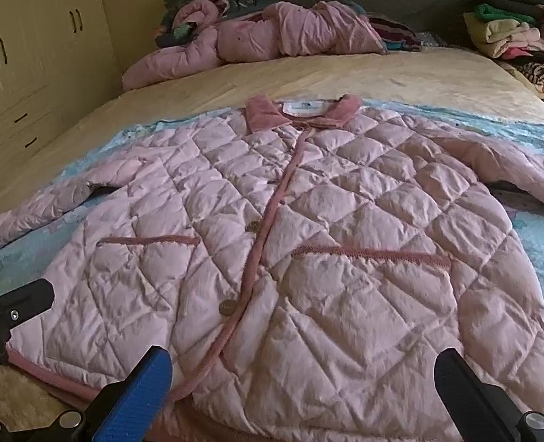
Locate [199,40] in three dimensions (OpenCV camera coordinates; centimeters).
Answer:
(-39.7, -95.9, 150.1)

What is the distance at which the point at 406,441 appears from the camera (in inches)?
6.06

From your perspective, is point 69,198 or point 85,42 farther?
point 85,42

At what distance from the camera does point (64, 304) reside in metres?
0.303

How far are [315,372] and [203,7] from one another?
1940 millimetres

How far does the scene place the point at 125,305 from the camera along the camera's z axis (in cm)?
28.5

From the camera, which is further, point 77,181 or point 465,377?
point 77,181

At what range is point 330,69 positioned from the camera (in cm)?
108.3

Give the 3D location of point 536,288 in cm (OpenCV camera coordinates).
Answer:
(23.0, 5.2, 21.0)

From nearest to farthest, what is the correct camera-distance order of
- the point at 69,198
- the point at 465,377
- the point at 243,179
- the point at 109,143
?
the point at 465,377
the point at 243,179
the point at 69,198
the point at 109,143

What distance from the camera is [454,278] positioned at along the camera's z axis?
242 millimetres

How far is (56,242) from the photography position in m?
0.456

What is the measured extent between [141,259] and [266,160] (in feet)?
0.804

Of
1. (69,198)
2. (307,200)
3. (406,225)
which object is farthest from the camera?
(69,198)

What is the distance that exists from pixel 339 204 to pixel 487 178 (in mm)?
221

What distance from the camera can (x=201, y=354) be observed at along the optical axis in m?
0.234

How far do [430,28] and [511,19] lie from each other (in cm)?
57.9

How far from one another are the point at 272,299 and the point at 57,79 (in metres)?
2.719

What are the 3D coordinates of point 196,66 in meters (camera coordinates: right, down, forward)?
(-0.401, -0.805, 1.520)

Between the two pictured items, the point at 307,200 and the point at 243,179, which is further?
the point at 243,179

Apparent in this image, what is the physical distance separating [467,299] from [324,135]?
0.376m

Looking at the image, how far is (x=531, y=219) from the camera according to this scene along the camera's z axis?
1.032 ft

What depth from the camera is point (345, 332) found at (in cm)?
21.5
